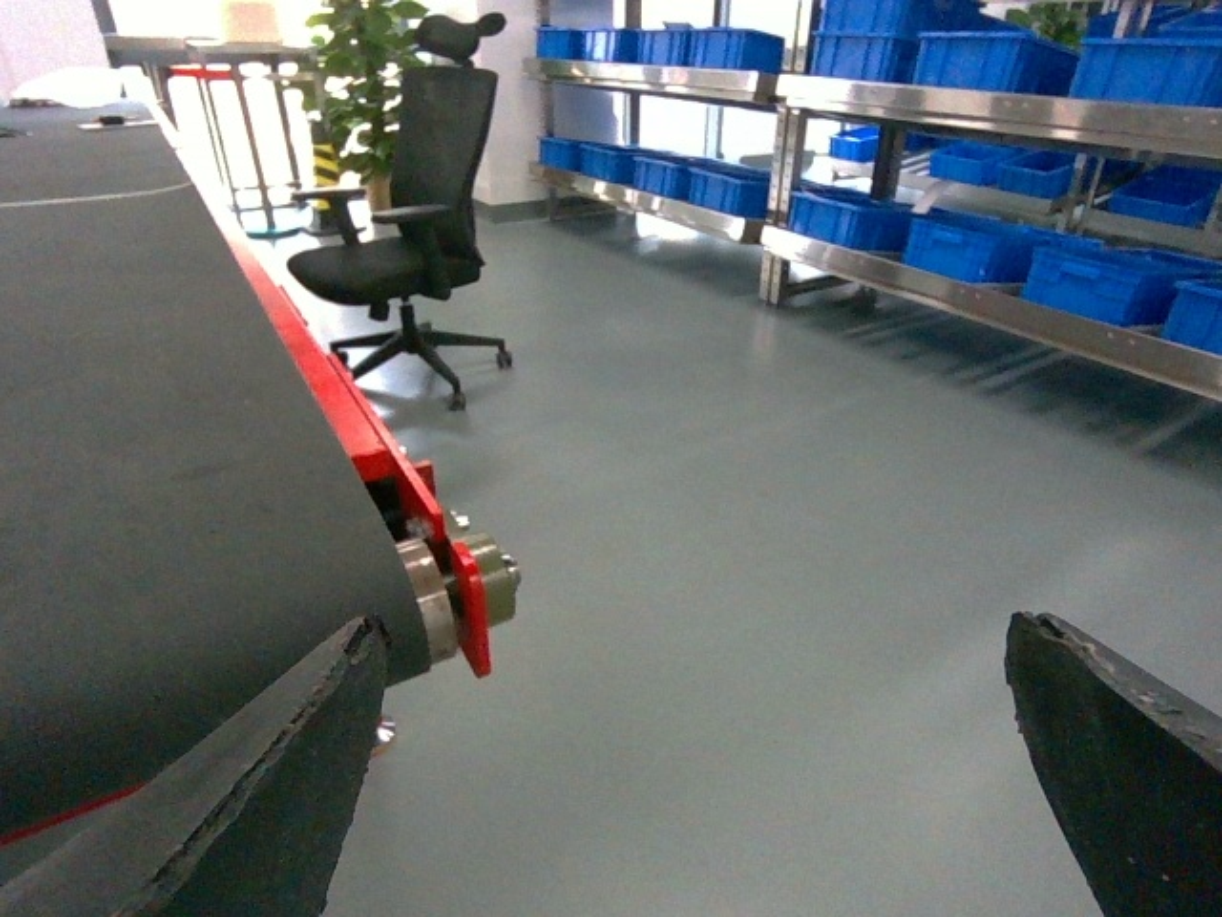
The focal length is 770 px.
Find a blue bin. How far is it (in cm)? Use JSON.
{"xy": [1194, 323], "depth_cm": 196.9}
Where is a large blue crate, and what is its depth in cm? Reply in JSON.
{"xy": [1165, 71], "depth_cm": 190.5}
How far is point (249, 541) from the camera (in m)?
0.488
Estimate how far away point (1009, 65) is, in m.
2.152
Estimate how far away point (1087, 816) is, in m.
0.085
